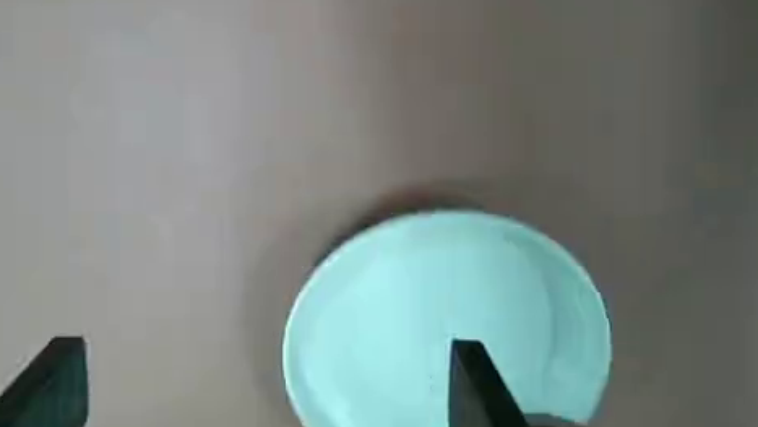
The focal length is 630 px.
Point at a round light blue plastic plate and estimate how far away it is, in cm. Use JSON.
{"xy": [422, 281], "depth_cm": 38.1}
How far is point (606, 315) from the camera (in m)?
0.358
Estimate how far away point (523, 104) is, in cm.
35.6
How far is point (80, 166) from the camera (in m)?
0.377
